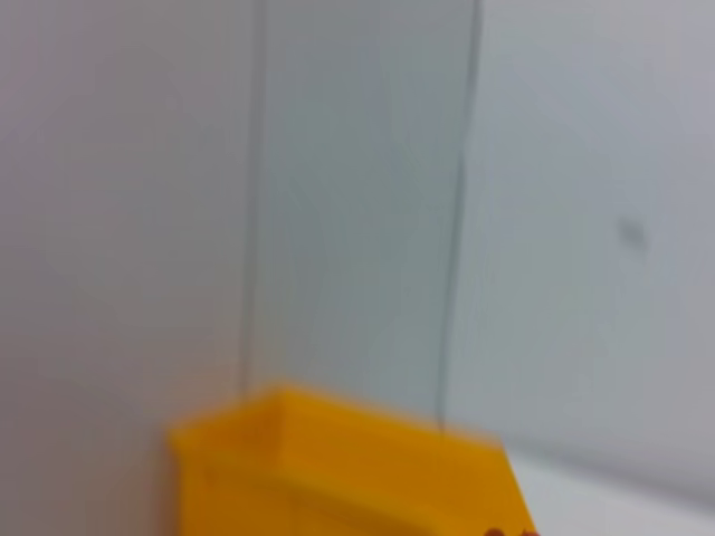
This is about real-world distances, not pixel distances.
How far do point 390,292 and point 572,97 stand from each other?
0.324m

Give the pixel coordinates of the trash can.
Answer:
(334, 469)

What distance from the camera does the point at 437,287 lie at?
78.7cm

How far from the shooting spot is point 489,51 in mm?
823

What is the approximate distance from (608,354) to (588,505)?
0.173 metres

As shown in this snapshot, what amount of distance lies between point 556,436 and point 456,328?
0.174m

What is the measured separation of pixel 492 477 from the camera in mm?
493

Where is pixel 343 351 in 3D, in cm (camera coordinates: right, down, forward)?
(-0.6, 7.4, 62.8)

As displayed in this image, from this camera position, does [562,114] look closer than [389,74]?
No

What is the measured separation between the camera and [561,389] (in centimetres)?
82.0

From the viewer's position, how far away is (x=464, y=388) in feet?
2.870

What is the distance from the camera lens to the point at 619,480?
0.795 meters

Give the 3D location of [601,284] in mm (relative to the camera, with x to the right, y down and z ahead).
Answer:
(291, 15, 792)

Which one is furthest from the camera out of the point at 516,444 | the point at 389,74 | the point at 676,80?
the point at 516,444

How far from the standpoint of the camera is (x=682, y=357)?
75.9 cm

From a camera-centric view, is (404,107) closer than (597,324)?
Yes

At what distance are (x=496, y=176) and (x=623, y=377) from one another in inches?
10.96

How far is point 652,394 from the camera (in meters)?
0.775
